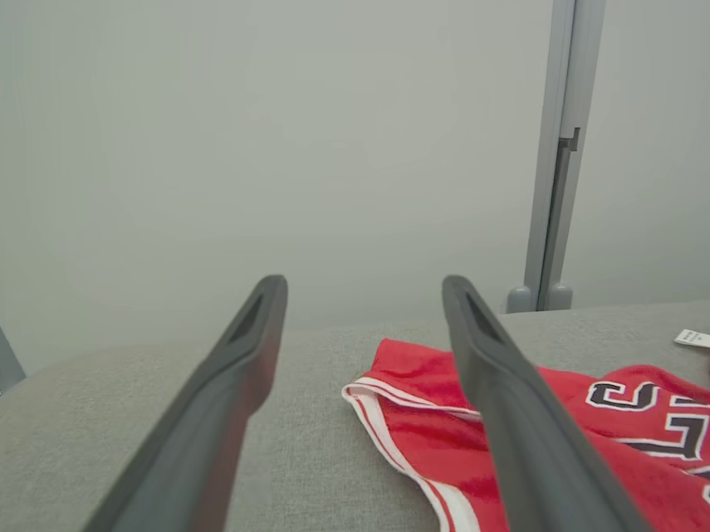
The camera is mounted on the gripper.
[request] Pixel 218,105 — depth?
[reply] 59.2 centimetres
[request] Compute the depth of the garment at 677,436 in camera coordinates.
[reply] 20.6 centimetres
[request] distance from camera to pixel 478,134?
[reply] 59.5 centimetres
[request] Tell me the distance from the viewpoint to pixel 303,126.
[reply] 60.0 centimetres
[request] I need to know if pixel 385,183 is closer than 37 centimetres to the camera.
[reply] nope
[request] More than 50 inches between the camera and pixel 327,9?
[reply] nope
